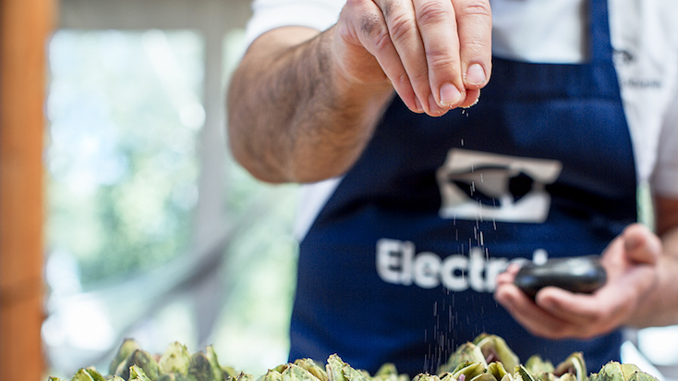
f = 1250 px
Prompt: What's the physical length of the black handheld object seen at (562,276)? (Unit: centimetres) No need to be exact. Leave out the unit.
Response: 8

Prompt: Find the depth of the black handheld object seen at (562,276). (Unit: centimetres) No need to be exact. Leave out the unit.
Response: 107

